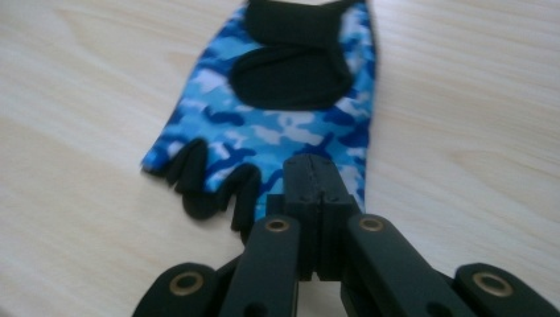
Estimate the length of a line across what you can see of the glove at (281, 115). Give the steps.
Actual size ≈ 8.8 cm
Edges: (172, 115), (370, 115)
Size in pixels = 370 − 172 = 198 px
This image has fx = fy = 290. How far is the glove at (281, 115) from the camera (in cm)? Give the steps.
Depth = focal length × actual size ÷ size in pixels = 290 × 8.8 ÷ 198 = 12.9 cm
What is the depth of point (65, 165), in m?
0.133
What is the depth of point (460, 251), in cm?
10.8
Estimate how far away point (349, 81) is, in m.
0.119
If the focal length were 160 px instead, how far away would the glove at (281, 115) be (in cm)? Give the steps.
Depth = focal length × actual size ÷ size in pixels = 160 × 8.8 ÷ 198 = 7.1 cm
